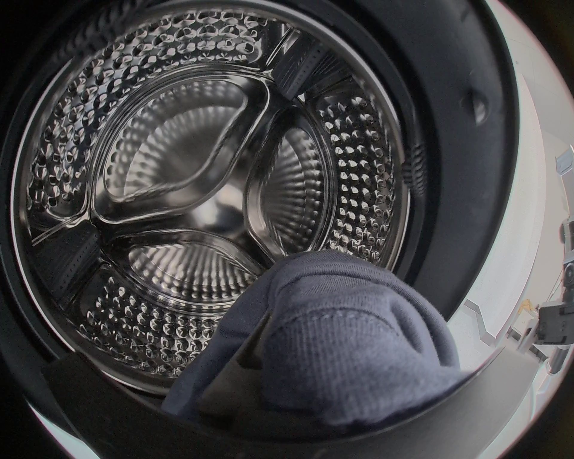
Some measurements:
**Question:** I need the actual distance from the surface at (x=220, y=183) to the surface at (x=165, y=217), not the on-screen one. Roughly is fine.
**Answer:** about 11 cm

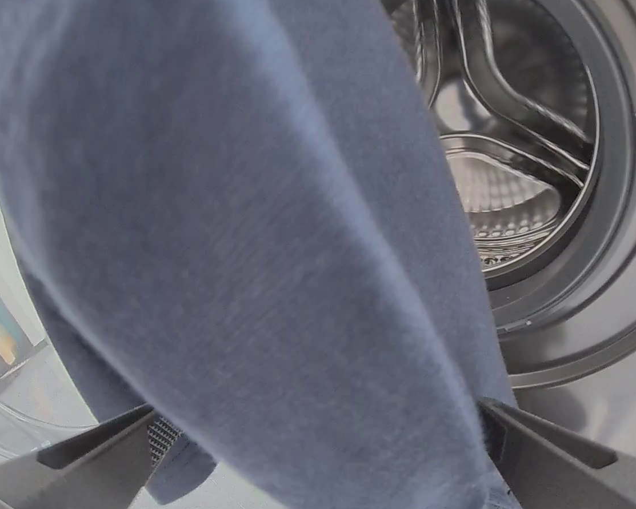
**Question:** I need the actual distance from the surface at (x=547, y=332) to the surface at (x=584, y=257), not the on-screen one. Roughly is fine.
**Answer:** about 7 cm

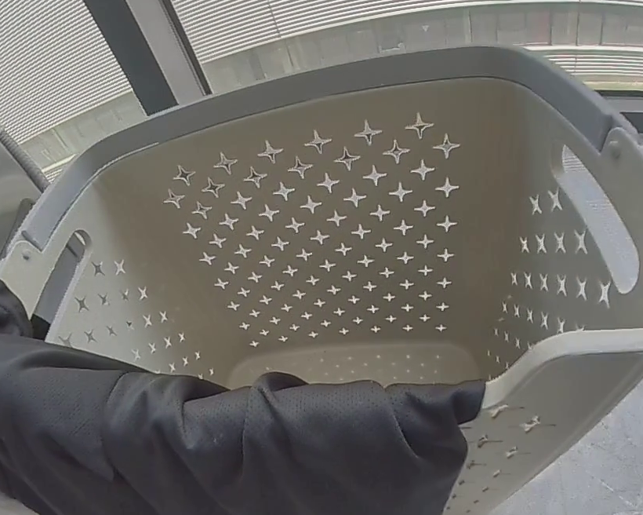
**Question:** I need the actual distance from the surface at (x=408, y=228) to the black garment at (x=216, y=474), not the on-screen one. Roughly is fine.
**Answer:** about 30 cm

